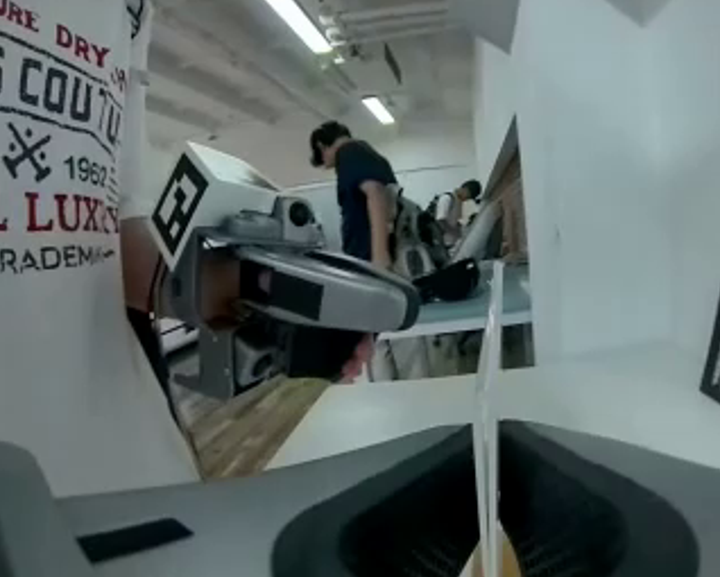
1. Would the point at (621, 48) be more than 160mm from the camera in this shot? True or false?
true
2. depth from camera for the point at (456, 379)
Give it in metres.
0.532
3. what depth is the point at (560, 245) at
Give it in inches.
18.3
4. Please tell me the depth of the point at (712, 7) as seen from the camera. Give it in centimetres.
18.0
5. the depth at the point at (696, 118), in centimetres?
26.9
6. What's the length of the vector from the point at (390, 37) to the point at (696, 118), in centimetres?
309.9
